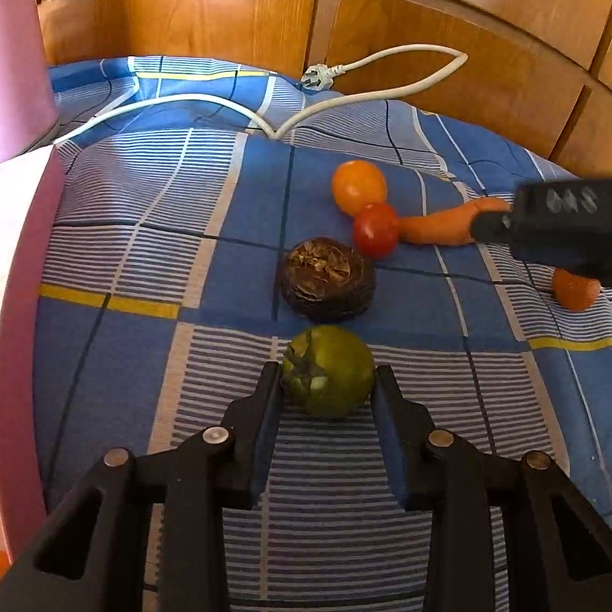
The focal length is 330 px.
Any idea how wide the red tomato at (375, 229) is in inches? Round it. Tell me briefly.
Maybe 1 inch.
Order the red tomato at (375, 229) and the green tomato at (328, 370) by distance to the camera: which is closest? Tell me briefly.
The green tomato, it seems.
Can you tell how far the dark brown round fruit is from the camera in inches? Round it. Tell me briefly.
5 inches.
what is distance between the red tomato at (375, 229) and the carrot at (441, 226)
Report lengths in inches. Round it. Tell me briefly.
About 2 inches.
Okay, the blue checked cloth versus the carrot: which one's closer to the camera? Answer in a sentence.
The blue checked cloth is nearer the lens.
